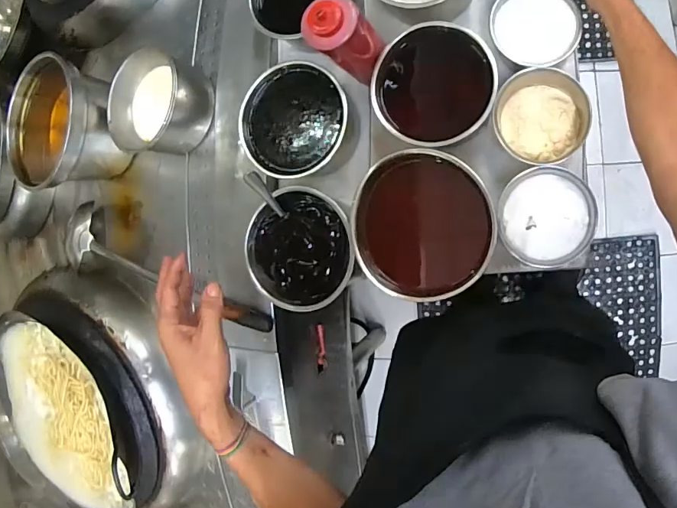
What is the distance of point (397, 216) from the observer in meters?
1.330

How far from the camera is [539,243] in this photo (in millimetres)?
544

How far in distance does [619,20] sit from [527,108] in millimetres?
198

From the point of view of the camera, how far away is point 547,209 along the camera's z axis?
53.5 cm

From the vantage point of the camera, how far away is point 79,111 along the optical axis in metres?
0.663

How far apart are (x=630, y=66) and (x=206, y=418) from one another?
0.544 metres

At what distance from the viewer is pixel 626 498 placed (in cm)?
18.6

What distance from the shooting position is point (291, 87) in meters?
0.604

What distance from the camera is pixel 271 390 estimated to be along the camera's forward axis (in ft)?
2.364

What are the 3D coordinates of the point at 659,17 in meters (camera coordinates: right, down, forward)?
(0.973, -0.726, 1.077)

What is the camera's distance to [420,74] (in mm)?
1413

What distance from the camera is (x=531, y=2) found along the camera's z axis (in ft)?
2.213

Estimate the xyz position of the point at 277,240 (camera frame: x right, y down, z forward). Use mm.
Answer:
(-81, -16, 628)

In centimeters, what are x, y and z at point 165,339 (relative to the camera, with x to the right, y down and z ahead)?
(-17.3, 8.7, 44.1)
